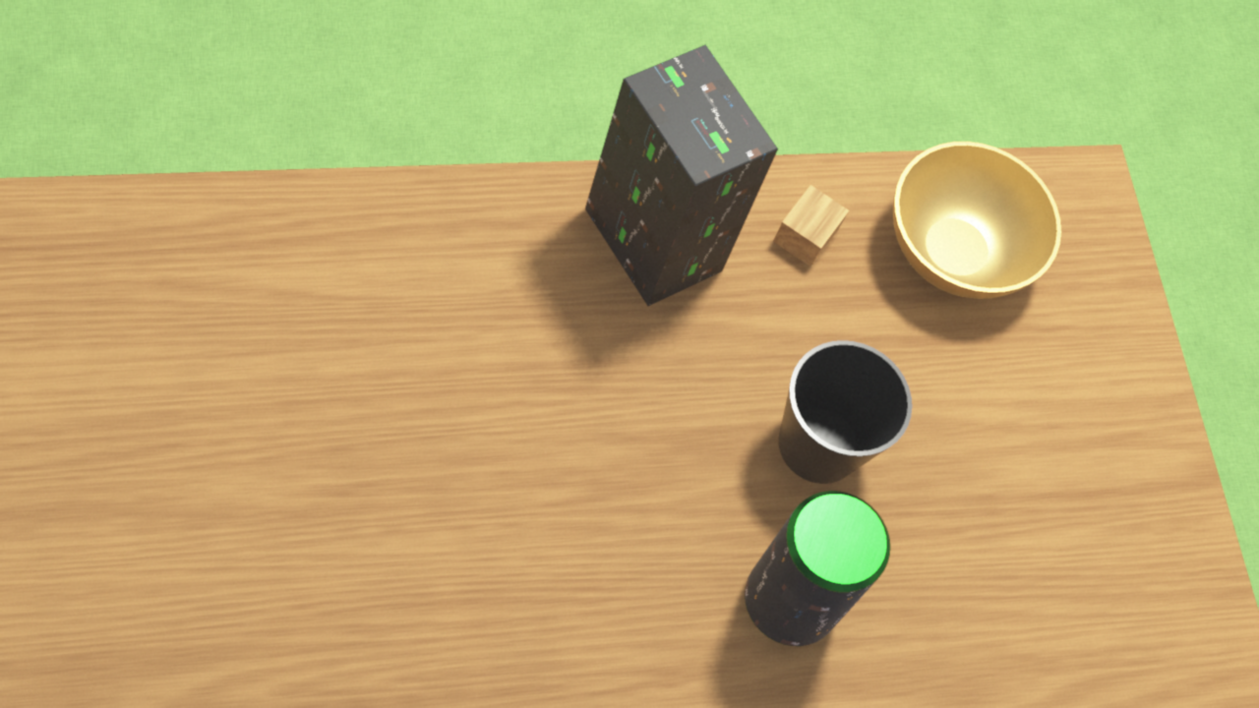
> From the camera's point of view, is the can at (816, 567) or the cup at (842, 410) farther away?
the cup
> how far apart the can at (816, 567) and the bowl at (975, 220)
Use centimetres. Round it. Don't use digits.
thirty-nine centimetres
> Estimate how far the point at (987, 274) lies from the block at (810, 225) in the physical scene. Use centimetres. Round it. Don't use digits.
fourteen centimetres
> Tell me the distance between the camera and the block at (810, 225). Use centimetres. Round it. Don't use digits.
one hundred thirty-one centimetres
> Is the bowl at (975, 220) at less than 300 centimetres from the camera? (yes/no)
yes
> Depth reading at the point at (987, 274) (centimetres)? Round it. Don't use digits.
one hundred thirty-five centimetres
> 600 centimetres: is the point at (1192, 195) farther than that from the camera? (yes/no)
no
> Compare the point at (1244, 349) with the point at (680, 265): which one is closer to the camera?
the point at (680, 265)
